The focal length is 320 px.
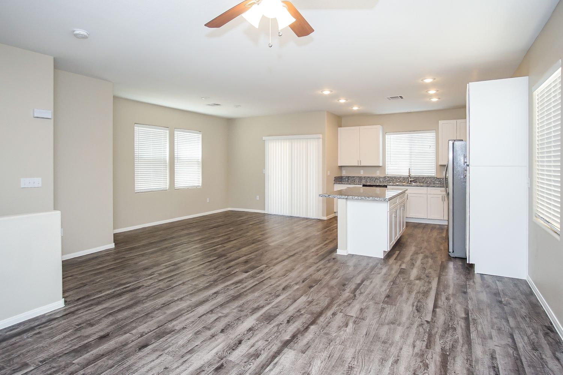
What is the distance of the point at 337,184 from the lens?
26.7 ft

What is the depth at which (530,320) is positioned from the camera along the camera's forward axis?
2621 mm

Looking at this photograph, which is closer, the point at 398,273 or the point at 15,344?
the point at 15,344

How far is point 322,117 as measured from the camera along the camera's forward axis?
7523 millimetres

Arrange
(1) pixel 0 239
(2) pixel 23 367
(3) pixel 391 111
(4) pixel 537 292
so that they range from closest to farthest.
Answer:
(2) pixel 23 367 → (1) pixel 0 239 → (4) pixel 537 292 → (3) pixel 391 111

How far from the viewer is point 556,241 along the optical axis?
101 inches

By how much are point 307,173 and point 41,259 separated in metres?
5.76

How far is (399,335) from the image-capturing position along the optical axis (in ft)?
7.80

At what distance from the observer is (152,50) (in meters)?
3.58

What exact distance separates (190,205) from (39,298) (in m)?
5.00

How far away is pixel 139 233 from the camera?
5.98 m

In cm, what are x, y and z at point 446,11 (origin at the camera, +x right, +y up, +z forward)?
(141, 151, 271)

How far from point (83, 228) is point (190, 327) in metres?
3.05

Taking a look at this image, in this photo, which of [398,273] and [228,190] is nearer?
[398,273]

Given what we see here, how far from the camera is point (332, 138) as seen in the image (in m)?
7.86

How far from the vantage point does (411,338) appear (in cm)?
234

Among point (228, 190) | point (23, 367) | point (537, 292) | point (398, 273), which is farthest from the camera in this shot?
point (228, 190)

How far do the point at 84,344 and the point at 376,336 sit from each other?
2.14 meters

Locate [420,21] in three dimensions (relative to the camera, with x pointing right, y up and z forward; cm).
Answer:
(127, 152, 290)

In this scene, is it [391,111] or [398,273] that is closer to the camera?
[398,273]

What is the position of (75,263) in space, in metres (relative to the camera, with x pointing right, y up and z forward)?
(-2.74, -1.01, 4.21)

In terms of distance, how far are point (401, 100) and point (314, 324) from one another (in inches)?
202

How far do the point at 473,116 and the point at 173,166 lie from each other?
593 centimetres
